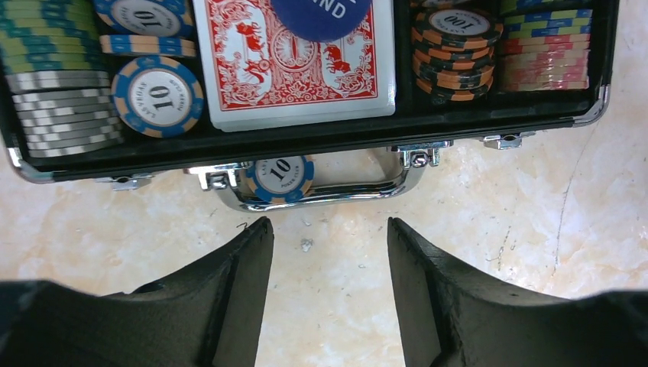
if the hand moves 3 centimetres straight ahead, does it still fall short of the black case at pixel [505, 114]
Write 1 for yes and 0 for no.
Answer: 1
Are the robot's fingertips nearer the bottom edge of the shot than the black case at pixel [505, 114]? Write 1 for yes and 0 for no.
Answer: 1
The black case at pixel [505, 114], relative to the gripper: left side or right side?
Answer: right
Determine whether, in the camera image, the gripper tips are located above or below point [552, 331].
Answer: above
